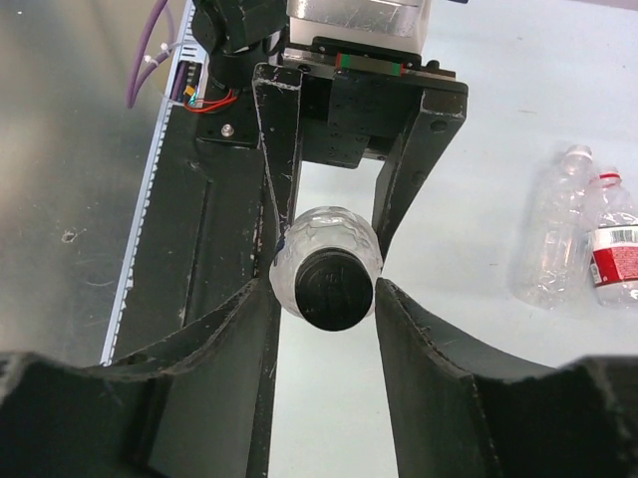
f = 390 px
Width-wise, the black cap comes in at 3cm.
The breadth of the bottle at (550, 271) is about 6cm.
